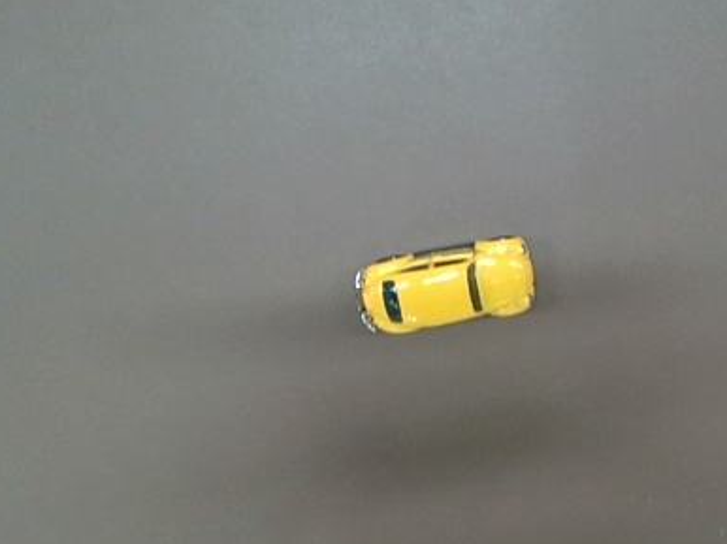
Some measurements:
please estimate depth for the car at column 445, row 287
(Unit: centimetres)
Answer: 43.0 cm
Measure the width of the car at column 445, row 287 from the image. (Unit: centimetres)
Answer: 4.3 cm
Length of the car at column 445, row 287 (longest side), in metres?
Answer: 0.109 m
